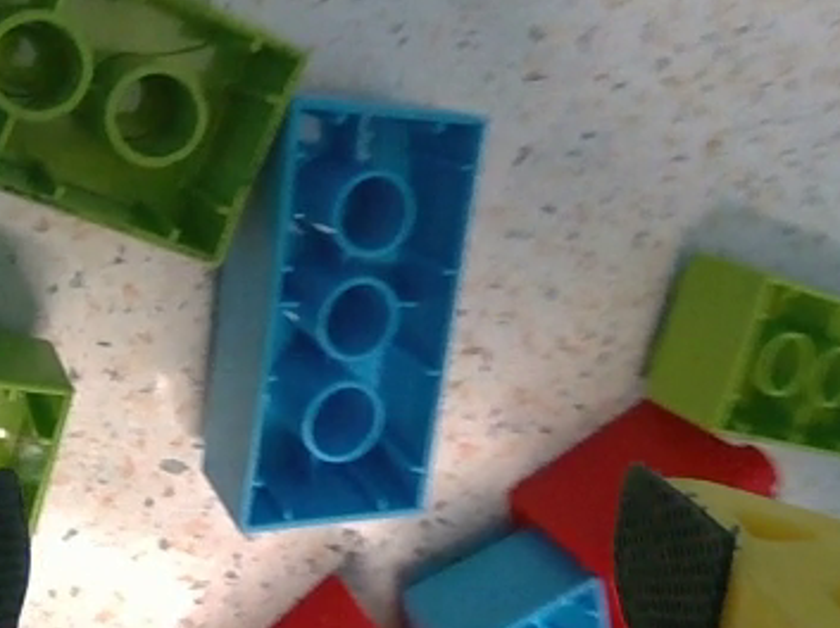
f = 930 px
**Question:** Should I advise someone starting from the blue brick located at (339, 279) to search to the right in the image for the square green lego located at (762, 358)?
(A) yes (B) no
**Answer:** A

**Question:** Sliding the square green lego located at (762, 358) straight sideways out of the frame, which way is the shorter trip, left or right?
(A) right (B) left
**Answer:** A

